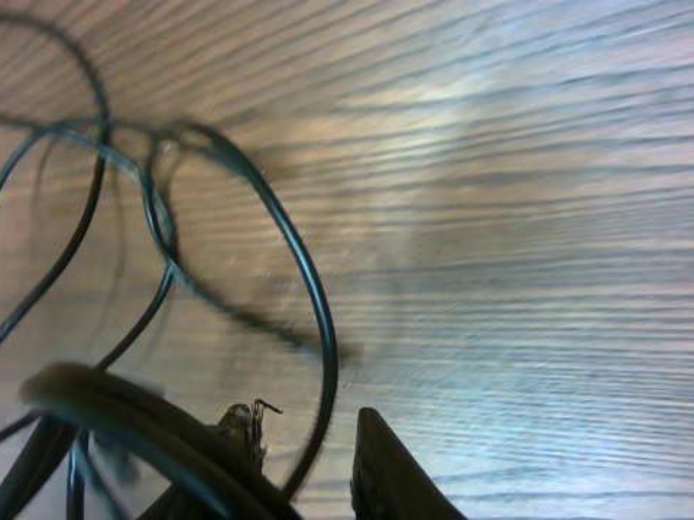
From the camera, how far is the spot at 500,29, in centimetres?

17.2 centimetres

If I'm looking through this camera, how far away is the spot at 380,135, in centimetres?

19.4 centimetres

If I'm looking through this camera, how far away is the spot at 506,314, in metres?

0.195 metres

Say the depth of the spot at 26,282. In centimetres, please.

28.6 centimetres

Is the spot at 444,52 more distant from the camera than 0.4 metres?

Nope

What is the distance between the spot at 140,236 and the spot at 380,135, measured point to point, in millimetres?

141 millimetres

